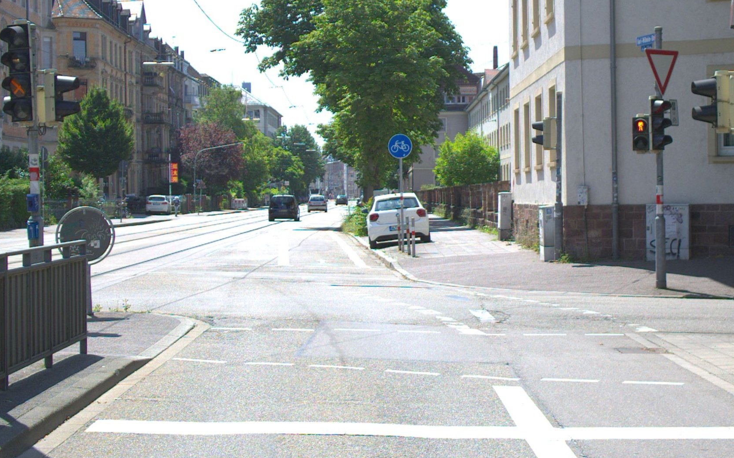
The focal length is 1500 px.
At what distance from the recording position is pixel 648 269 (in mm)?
26981

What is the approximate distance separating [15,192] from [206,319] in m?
48.0

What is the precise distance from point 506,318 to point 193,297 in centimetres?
527

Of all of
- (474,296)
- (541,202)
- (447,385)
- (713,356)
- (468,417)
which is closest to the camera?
(468,417)

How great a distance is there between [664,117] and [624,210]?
1.91 m

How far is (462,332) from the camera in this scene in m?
17.2

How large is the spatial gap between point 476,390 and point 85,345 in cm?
337

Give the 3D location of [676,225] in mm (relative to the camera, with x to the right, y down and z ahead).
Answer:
(5756, -55, 27798)

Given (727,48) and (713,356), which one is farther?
(727,48)

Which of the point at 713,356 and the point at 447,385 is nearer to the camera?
the point at 447,385

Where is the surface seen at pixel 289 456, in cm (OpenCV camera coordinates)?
(-46, 132, 878)

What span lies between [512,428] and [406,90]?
46775 mm

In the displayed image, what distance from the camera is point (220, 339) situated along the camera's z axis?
15935 millimetres

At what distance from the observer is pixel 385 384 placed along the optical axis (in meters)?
12.4

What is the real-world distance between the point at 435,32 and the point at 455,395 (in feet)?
154

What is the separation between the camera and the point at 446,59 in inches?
2566

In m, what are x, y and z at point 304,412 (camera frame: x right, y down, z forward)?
(-0.45, 1.30, 10.62)

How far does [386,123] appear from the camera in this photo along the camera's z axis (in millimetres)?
57759

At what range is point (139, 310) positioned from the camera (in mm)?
18285

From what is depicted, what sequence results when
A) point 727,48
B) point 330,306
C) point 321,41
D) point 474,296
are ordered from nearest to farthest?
point 330,306, point 474,296, point 727,48, point 321,41

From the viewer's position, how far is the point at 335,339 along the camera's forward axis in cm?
1615

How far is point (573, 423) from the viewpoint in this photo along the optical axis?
10.4 metres
